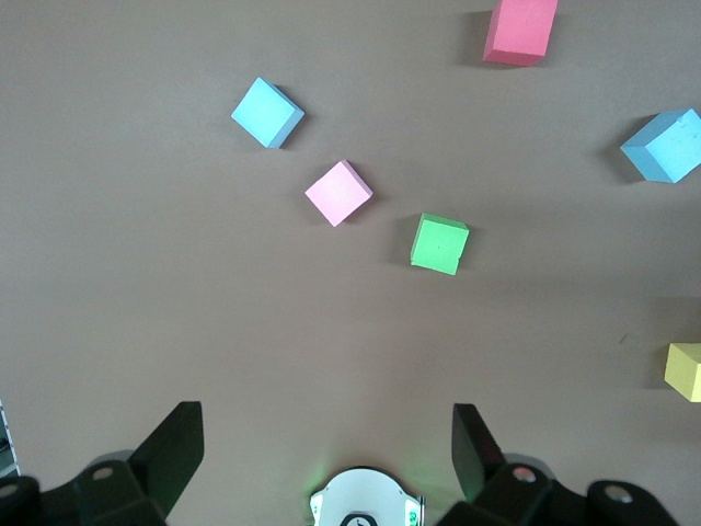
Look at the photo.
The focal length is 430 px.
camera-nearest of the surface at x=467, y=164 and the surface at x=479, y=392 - the surface at x=467, y=164
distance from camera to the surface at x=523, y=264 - 60.5 centimetres
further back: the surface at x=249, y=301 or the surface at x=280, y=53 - the surface at x=249, y=301
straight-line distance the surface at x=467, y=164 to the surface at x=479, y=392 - 35.0 centimetres
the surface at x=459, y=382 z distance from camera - 66.3 centimetres
